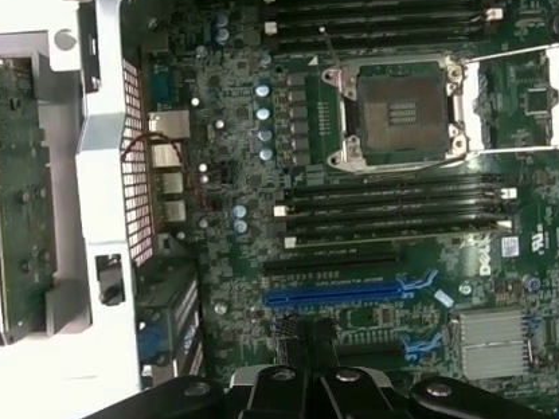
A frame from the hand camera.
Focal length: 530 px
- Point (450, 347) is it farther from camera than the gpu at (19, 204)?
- Yes
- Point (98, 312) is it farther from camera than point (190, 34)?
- No
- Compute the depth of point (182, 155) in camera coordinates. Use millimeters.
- 318 mm
